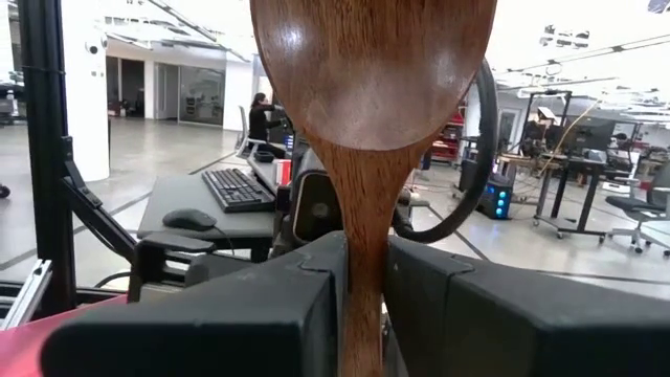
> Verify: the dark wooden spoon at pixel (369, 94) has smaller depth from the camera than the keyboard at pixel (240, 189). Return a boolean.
True
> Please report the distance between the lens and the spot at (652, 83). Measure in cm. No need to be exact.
Approx. 425 cm
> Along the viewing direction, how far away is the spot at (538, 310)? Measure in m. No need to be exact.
Approx. 0.04 m
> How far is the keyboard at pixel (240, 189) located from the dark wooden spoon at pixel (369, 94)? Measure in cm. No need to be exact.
Approx. 103 cm
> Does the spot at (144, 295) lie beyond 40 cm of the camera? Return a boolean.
False
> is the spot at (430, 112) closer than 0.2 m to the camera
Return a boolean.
True
